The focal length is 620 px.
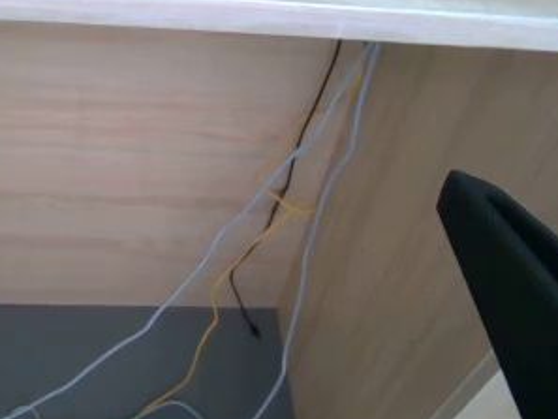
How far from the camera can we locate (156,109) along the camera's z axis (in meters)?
0.94

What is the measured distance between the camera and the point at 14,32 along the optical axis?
809 mm

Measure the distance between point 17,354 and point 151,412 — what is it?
28.4 centimetres

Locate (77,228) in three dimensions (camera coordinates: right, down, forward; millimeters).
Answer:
(-364, 34, 1089)

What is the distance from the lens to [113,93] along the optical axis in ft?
2.96

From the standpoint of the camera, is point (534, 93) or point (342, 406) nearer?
point (534, 93)

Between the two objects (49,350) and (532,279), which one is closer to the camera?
(532,279)

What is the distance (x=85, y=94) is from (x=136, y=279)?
445mm

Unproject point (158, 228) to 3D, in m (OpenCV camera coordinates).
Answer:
(-0.220, 0.034, 1.120)

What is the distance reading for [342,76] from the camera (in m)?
0.92

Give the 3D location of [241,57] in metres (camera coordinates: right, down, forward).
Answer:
(-0.056, -0.218, 0.899)

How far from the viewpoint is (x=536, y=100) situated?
0.60 metres

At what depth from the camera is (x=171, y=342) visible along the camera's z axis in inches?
48.51

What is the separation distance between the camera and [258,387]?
3.993 ft

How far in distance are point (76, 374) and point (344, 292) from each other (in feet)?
1.79

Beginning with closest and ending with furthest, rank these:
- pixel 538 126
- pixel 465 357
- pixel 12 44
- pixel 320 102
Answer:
1. pixel 538 126
2. pixel 465 357
3. pixel 12 44
4. pixel 320 102

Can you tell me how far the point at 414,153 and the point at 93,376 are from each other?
0.74 meters

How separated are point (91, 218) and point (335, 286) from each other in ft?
1.43

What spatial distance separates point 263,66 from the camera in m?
0.91

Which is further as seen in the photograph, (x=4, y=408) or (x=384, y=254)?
(x=4, y=408)

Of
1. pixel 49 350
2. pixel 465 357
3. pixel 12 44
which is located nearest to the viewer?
pixel 465 357

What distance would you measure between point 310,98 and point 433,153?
269 millimetres

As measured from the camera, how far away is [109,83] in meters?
0.89
